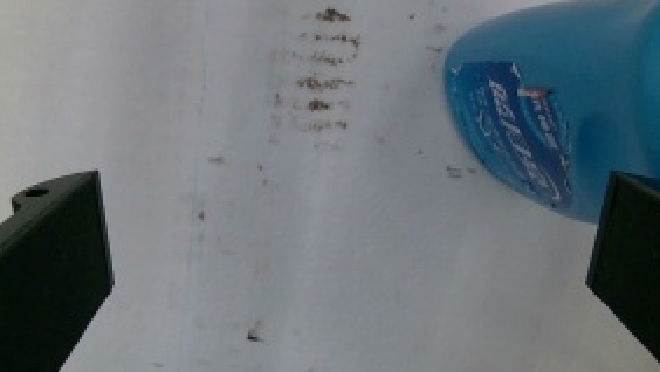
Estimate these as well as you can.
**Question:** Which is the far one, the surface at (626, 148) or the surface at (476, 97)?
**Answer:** The surface at (476, 97).

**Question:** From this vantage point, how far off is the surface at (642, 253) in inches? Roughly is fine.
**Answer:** Approximately 3 in.

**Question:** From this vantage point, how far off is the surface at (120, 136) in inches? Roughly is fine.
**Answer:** Approximately 10 in.

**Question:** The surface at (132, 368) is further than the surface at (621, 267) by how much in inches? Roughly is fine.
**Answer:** Approximately 8 in.

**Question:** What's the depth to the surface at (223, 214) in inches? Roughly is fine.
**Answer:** Approximately 11 in.

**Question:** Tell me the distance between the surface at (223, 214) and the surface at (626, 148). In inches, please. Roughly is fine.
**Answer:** Approximately 8 in.

